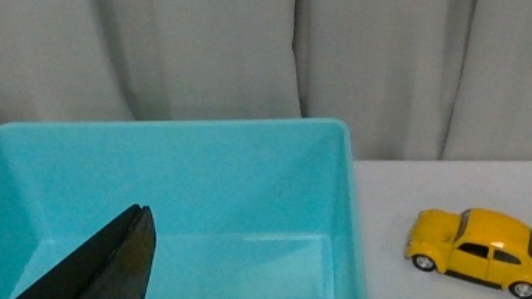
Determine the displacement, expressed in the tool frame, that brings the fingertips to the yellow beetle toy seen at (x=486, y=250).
10.1 cm to the right, 22.0 cm down, 20.4 cm forward
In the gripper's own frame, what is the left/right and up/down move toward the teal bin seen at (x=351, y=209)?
0.6 cm to the right, 15.0 cm down
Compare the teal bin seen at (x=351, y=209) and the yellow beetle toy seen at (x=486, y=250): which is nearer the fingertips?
teal bin
